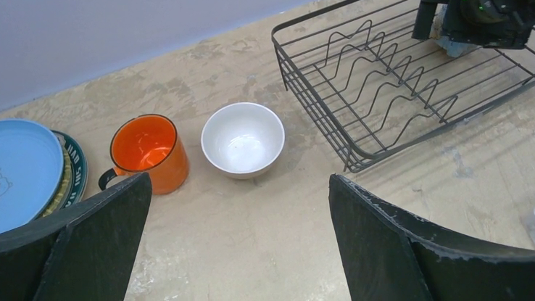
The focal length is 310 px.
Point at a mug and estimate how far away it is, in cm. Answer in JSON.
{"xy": [146, 148], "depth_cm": 46.6}
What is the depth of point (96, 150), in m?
0.506
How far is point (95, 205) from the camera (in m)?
0.101
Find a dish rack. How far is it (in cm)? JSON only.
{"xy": [385, 93], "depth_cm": 53.1}
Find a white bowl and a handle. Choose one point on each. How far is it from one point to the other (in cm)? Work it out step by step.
White bowl: at (242, 135), depth ≈ 48.2 cm
Handle: at (110, 174), depth ≈ 39.5 cm
Gap in the image plane ≈ 17.1 cm
Depth gap = 48.2 - 39.5 = 8.7 cm
Total distance = sqrt(gap in the image plane^2 + depth gap^2) = sqrt(17.1^2 + 8.7^2) = 19.2 cm
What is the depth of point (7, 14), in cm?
47.3
